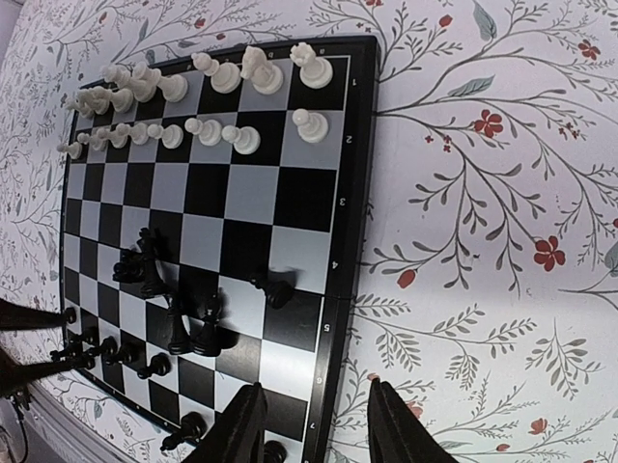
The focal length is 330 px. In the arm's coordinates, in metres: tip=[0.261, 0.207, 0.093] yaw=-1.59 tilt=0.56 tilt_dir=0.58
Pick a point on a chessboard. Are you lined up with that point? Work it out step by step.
Chessboard: at (280, 207)
Going straight down, the gripper lands at: (366, 326)
Error right in the image ≈ -0.042 m
Error up in the image ≈ 0.065 m
Image right, in the arm's axes = (cos(yaw), sin(yaw)) = (cos(-1.59), sin(-1.59)) = (-0.019, -1.000)
Image up, in the arm's axes = (-sin(yaw), cos(yaw)) = (1.000, -0.019)
Move = error right · image right + error up · image up = -0.042 · (-0.019, -1.000) + 0.065 · (1.000, -0.019) = (0.066, 0.041) m
Target = tip + move = (0.261, 0.207) + (0.066, 0.041) = (0.327, 0.248) m
Distance to move = √(0.066² + 0.041²) = 0.078 m
Lined up (within 0.02 m)? 0.078 ≥ 0.02, so no
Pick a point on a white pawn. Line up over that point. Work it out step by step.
White pawn: at (245, 139)
Going straight down, the gripper lands at: (366, 326)
Error right in the image ≈ -0.058 m
Error up in the image ≈ 0.103 m
Image right, in the arm's axes = (cos(yaw), sin(yaw)) = (cos(-1.59), sin(-1.59)) = (-0.019, -1.000)
Image up, in the arm's axes = (-sin(yaw), cos(yaw)) = (1.000, -0.019)
Move = error right · image right + error up · image up = -0.058 · (-0.019, -1.000) + 0.103 · (1.000, -0.019) = (0.104, 0.056) m
Target = tip + move = (0.261, 0.207) + (0.104, 0.056) = (0.365, 0.263) m
Distance to move = √(0.104² + 0.056²) = 0.118 m
Already lined up (within 0.02 m)? 0.118 ≥ 0.02, so no
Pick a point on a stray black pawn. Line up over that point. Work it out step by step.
Stray black pawn: at (191, 429)
Going straight down, the gripper lands at: (366, 326)
Error right in the image ≈ -0.111 m
Error up in the image ≈ -0.080 m
Image right, in the arm's axes = (cos(yaw), sin(yaw)) = (cos(-1.59), sin(-1.59)) = (-0.019, -1.000)
Image up, in the arm's axes = (-sin(yaw), cos(yaw)) = (1.000, -0.019)
Move = error right · image right + error up · image up = -0.111 · (-0.019, -1.000) + (-0.080) · (1.000, -0.019) = (-0.078, 0.113) m
Target = tip + move = (0.261, 0.207) + (-0.078, 0.113) = (0.183, 0.320) m
Distance to move = √((-0.078)² + 0.113²) = 0.137 m
Already lined up (within 0.02 m)? 0.137 ≥ 0.02, so no
